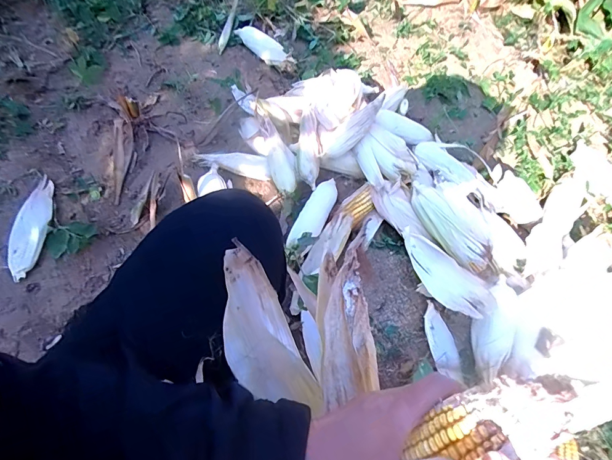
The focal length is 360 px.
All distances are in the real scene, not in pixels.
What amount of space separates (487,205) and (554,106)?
1.796 ft

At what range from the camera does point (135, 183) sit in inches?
31.61

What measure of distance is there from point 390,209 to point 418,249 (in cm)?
10.3

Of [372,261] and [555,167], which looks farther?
[555,167]

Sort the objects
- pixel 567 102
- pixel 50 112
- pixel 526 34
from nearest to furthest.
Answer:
pixel 50 112 < pixel 567 102 < pixel 526 34

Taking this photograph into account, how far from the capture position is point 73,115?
0.880 metres

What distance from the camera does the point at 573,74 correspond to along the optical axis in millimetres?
1167

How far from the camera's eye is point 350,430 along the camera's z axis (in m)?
0.237

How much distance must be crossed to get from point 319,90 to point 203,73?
34.8cm

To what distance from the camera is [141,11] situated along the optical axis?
1050mm

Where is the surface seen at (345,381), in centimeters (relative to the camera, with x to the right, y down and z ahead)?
(3.5, 13.4, 31.7)

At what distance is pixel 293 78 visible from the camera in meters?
1.032

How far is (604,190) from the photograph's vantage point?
935 millimetres

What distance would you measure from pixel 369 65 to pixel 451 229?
25.59 inches

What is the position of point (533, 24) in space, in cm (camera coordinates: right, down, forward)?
(77.5, -69.9, 122.2)

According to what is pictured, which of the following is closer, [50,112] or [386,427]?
[386,427]

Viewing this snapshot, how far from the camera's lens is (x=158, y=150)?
0.854m

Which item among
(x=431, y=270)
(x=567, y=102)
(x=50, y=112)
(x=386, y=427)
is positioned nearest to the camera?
(x=386, y=427)

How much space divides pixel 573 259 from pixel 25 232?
1.110 meters

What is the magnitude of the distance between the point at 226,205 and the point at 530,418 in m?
0.276

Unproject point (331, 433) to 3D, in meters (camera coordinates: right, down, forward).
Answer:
(0.017, 0.136, 0.240)

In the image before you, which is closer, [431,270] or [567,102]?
[431,270]

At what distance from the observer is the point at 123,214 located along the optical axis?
0.786 m
